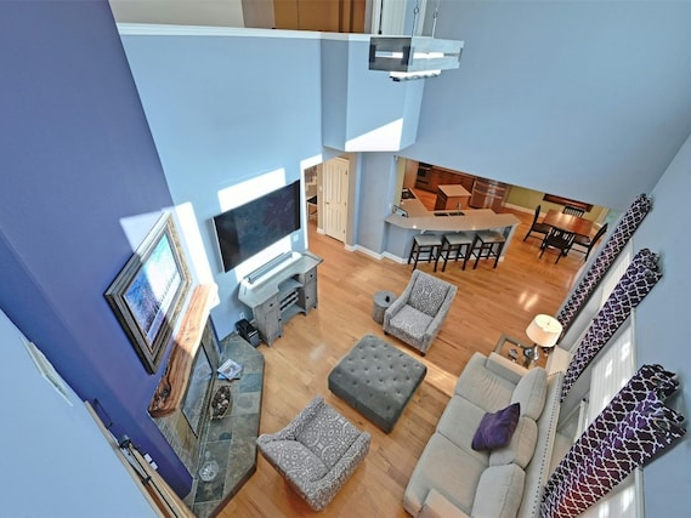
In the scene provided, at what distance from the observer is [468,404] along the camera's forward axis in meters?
3.54

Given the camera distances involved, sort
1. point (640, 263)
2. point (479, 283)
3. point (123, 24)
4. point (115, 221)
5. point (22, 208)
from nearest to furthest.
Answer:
point (22, 208) < point (115, 221) < point (123, 24) < point (640, 263) < point (479, 283)

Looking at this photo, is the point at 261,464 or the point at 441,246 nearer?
the point at 261,464

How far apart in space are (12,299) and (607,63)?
5469mm

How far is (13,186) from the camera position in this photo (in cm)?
131

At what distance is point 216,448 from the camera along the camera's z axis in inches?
129

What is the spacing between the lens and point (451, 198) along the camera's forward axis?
8184 mm

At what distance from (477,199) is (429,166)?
194 cm

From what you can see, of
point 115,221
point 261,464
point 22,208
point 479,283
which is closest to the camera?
point 22,208

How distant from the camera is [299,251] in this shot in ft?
16.8

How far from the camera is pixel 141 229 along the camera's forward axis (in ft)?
7.42

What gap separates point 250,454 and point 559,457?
3028mm

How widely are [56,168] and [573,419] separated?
460 centimetres

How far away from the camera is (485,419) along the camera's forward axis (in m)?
3.24

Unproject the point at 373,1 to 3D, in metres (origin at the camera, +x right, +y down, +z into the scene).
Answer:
(0.34, -3.13, 3.74)

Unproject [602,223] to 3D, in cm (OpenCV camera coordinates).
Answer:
(634, -87, 759)

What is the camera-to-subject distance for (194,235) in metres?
3.46

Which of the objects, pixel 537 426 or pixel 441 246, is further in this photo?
pixel 441 246

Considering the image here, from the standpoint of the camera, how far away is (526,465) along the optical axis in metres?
2.72

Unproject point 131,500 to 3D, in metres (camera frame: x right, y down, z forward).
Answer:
(-1.06, 1.20, 1.52)

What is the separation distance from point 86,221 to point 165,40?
184 centimetres

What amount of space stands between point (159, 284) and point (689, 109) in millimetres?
5507
